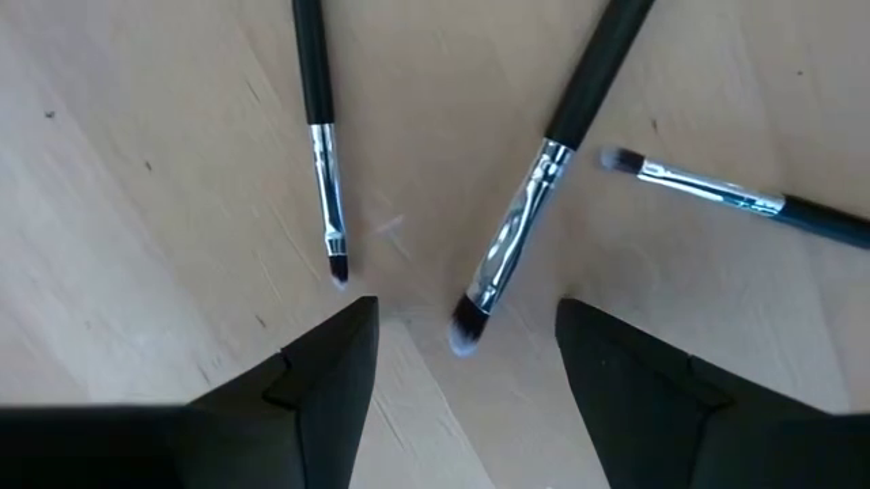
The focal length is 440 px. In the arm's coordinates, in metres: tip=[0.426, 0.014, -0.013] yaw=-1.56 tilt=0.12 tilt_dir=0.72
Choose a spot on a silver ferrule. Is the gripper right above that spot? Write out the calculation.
Silver ferrule: pixel (499, 262)
Spot straight below the gripper: (475, 317)
Offset right in the image ≈ 0.004 m
Offset up in the image ≈ 0.016 m
Image right, in the arm's axes = (cos(yaw), sin(yaw)) = (cos(-1.56), sin(-1.56)) = (0.011, -1.000)
Image up, in the arm's axes = (-sin(yaw), cos(yaw)) = (1.000, 0.011)
Move = offset right × image right + offset up × image up = 0.004 × (0.011, -1.000) + 0.016 × (1.000, 0.011) = (0.016, -0.004) m
Target = tip + move = (0.426, 0.014) + (0.016, -0.004) = (0.442, 0.010) m
Distance to move = √(0.016² + (-0.004)²) = 0.016 m
Lined up (within 0.02 m)? 0.016 < 0.02, so yes
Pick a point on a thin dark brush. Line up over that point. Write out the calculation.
Thin dark brush: pixel (620, 160)
Spot straight below the gripper: (475, 317)
Offset right in the image ≈ 0.029 m
Offset up in the image ≈ 0.039 m
Image right, in the arm's axes = (cos(yaw), sin(yaw)) = (cos(-1.56), sin(-1.56)) = (0.011, -1.000)
Image up, in the arm's axes = (-sin(yaw), cos(yaw)) = (1.000, 0.011)
Move = offset right × image right + offset up × image up = 0.029 × (0.011, -1.000) + 0.039 × (1.000, 0.011) = (0.039, -0.029) m
Target = tip + move = (0.426, 0.014) + (0.039, -0.029) = (0.465, -0.015) m
Distance to move = √(0.039² + (-0.029)²) = 0.049 m
Lined up to begin with (within 0.02 m)? 0.049 ≥ 0.02, so no
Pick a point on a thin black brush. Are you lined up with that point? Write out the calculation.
Thin black brush: pixel (620, 22)
Spot straight below the gripper: (475, 317)
Offset right in the image ≈ 0.026 m
Offset up in the image ≈ 0.065 m
Image right, in the arm's axes = (cos(yaw), sin(yaw)) = (cos(-1.56), sin(-1.56)) = (0.011, -1.000)
Image up, in the arm's axes = (-sin(yaw), cos(yaw)) = (1.000, 0.011)
Move = offset right × image right + offset up × image up = 0.026 × (0.011, -1.000) + 0.065 × (1.000, 0.011) = (0.065, -0.025) m
Target = tip + move = (0.426, 0.014) + (0.065, -0.025) = (0.491, -0.011) m
Distance to move = √(0.065² + (-0.025)²) = 0.070 m
Lined up (within 0.02 m)? 0.070 ≥ 0.02, so no
